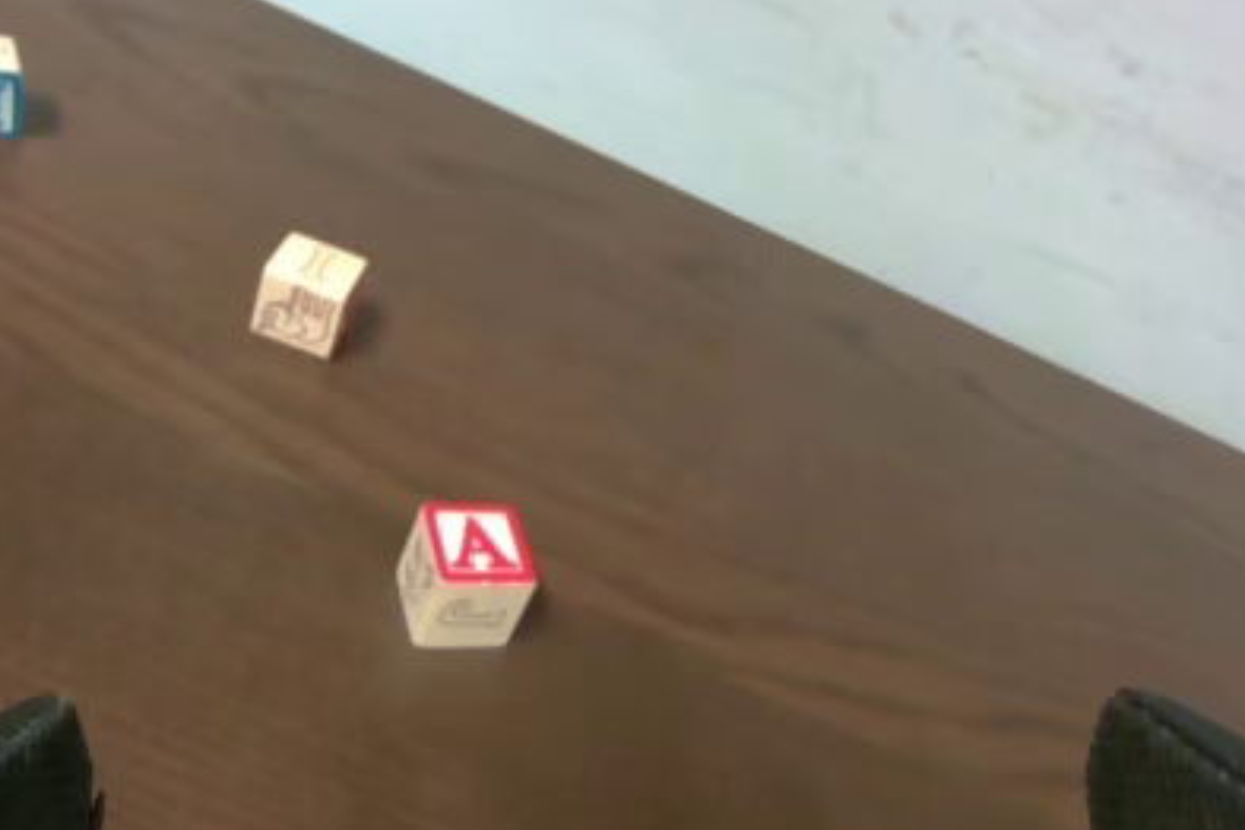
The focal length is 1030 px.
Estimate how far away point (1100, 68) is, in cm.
55.0
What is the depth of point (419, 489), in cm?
34.6
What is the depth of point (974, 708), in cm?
36.2
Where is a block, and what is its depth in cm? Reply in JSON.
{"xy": [467, 559], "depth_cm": 28.9}
